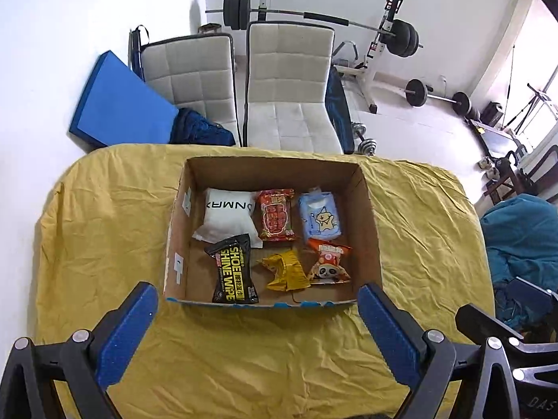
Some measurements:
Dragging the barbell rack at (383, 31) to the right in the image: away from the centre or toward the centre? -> away from the centre
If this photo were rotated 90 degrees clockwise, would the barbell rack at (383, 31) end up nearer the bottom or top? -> bottom
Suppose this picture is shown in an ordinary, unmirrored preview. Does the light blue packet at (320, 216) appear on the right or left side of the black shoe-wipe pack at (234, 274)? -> right
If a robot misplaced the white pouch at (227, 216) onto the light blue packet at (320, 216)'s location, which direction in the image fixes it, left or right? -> left
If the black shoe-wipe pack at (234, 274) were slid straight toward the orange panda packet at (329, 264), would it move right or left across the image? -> right
